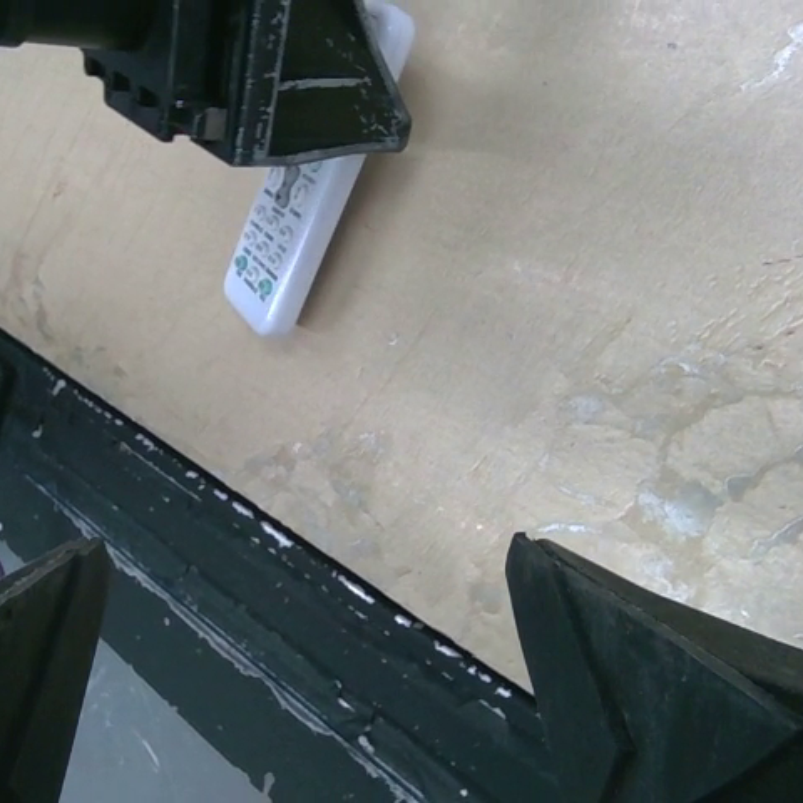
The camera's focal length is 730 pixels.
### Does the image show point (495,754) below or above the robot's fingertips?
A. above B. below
B.

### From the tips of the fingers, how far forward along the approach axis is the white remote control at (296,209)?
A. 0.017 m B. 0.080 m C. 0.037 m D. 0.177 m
D.

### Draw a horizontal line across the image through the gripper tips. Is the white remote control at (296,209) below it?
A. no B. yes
A.

